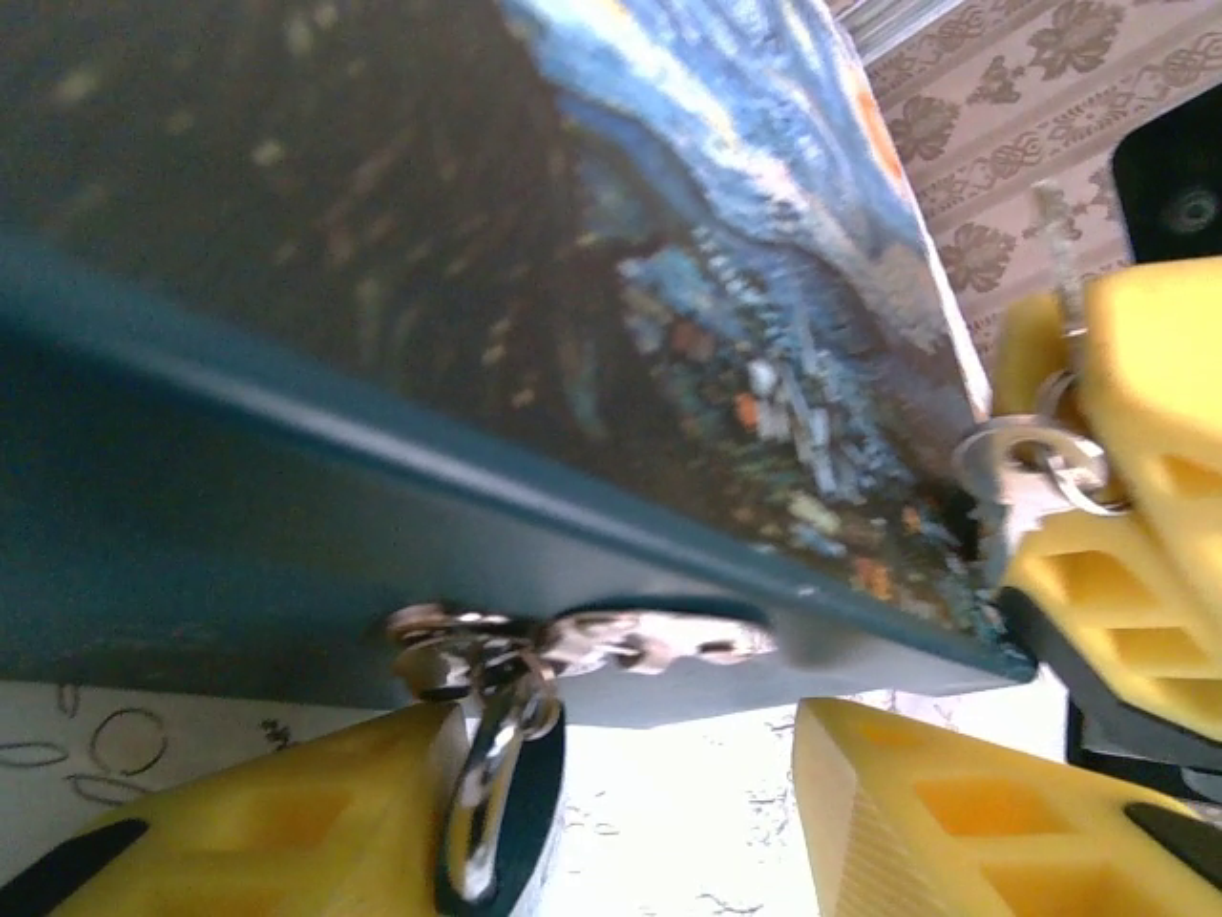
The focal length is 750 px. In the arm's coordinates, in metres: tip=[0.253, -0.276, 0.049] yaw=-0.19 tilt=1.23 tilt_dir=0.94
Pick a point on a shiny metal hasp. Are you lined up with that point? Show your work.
Shiny metal hasp: pixel (629, 640)
Going straight down, the gripper lands at: (631, 731)
Offset right in the image: about -0.024 m
Offset up in the image: about 0.002 m
Image right, in the arm's axes = (cos(yaw), sin(yaw)) = (cos(-0.19), sin(-0.19)) = (0.982, -0.189)
Image up, in the arm's axes = (-sin(yaw), cos(yaw)) = (0.189, 0.982)
Move = offset right * image right + offset up * image up = -0.024 * (0.982, -0.189) + 0.002 * (0.189, 0.982) = (-0.023, 0.007) m
Goal = tip + move = (0.253, -0.276) + (-0.023, 0.007) = (0.230, -0.269) m
Length of the move = sqrt((-0.023)^2 + 0.007^2) = 0.024 m
Lined up (within 0.02 m)? 0.024 >= 0.02, so no
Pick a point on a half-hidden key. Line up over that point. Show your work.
Half-hidden key: pixel (1024, 503)
Going straight down, the gripper lands at: (631, 731)
Offset right in the image: about 0.008 m
Offset up in the image: about 0.018 m
Image right, in the arm's axes = (cos(yaw), sin(yaw)) = (cos(-0.19), sin(-0.19)) = (0.982, -0.189)
Image up, in the arm's axes = (-sin(yaw), cos(yaw)) = (0.189, 0.982)
Move = offset right * image right + offset up * image up = 0.008 * (0.982, -0.189) + 0.018 * (0.189, 0.982) = (0.011, 0.016) m
Goal = tip + move = (0.253, -0.276) + (0.011, 0.016) = (0.264, -0.260) m
Length of the move = sqrt(0.011^2 + 0.016^2) = 0.019 m
Already lined up (within 0.02 m)? 0.019 < 0.02, so yes
